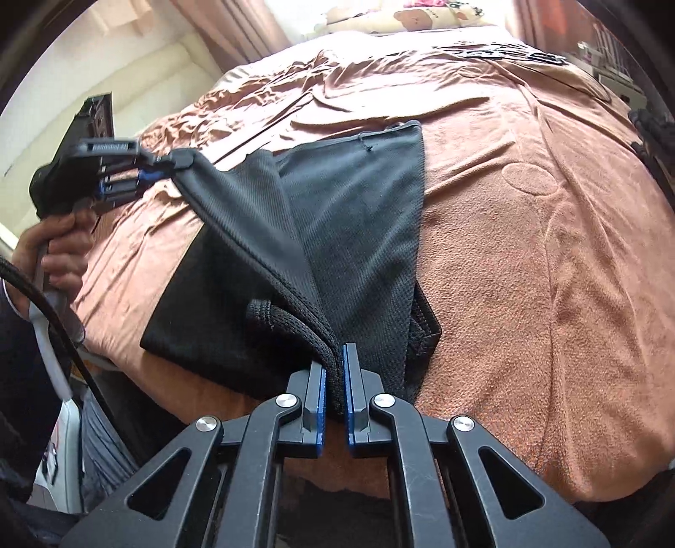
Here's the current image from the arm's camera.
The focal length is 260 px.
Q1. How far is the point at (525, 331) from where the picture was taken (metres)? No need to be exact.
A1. Roughly 0.14 m.

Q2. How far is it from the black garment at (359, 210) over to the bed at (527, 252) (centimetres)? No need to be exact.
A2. Roughly 14 cm.

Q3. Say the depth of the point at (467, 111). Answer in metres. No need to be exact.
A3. Roughly 0.29 m from the viewpoint.

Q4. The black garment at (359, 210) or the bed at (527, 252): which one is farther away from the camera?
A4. Looks like the black garment.

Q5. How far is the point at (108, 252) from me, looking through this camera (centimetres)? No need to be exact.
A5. Estimated at 51 cm.

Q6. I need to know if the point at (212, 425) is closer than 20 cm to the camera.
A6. yes

